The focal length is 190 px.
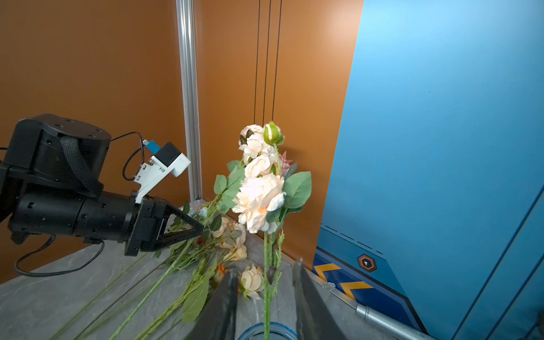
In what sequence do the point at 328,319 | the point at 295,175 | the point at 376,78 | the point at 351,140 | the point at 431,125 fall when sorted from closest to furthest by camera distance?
1. the point at 328,319
2. the point at 295,175
3. the point at 431,125
4. the point at 376,78
5. the point at 351,140

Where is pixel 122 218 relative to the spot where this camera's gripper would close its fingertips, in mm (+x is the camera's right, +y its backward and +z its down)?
(-187, -153, 13)

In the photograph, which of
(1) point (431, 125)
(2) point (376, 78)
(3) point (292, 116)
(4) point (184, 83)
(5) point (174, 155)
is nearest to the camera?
(5) point (174, 155)

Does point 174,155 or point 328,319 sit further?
point 174,155

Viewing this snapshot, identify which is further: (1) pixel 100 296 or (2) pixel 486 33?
(1) pixel 100 296

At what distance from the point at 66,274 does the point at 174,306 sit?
332 millimetres

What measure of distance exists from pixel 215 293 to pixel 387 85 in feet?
1.499

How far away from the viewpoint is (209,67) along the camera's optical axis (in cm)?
70.3

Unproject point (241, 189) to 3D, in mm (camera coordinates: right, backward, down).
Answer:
(-30, -236, 26)

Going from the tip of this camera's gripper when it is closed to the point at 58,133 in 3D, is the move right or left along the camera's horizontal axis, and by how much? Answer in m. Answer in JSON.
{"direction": "left", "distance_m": 0.214}

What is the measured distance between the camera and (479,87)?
1.022 ft

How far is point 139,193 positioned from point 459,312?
2.143 ft

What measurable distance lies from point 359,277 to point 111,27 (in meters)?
0.975

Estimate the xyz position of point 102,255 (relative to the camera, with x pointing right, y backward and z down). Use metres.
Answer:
(-0.503, -0.585, 0.256)

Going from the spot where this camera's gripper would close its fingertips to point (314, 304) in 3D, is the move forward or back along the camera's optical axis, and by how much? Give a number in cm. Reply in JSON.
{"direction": "back", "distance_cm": 2.7}

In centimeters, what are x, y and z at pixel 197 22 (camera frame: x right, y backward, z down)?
(-25.0, -68.9, -48.4)

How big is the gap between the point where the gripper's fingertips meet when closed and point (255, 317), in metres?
0.470

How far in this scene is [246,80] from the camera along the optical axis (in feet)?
1.989

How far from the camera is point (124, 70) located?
0.608 metres

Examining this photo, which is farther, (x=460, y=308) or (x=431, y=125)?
(x=460, y=308)

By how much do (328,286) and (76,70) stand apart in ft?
2.989

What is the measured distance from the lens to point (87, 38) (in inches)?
20.66

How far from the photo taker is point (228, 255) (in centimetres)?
61.1

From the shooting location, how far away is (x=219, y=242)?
62.6 cm

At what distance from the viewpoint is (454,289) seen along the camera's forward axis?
0.399m

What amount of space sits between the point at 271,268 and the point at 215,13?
0.724m

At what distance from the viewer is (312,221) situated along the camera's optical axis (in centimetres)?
58.4
